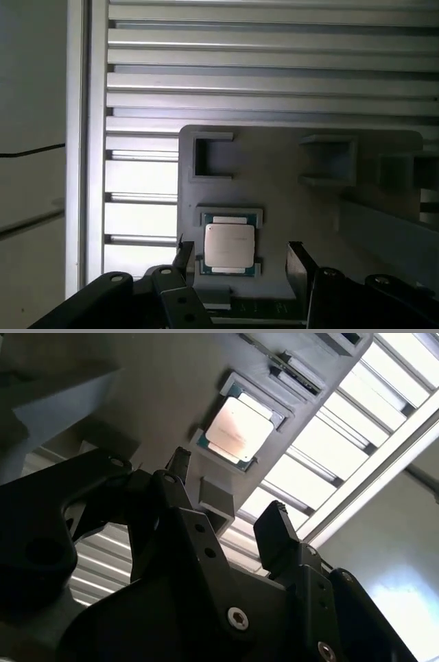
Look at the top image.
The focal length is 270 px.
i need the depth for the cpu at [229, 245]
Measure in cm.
Estimated at 22.9 centimeters.

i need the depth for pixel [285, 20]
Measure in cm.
Estimated at 24.2 centimeters.

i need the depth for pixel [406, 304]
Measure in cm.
Estimated at 9.0 centimeters.

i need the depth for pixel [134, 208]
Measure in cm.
Estimated at 25.1 centimeters.

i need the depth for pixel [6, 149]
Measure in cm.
Estimated at 110.1 centimeters.

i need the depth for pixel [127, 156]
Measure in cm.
Estimated at 25.1 centimeters.

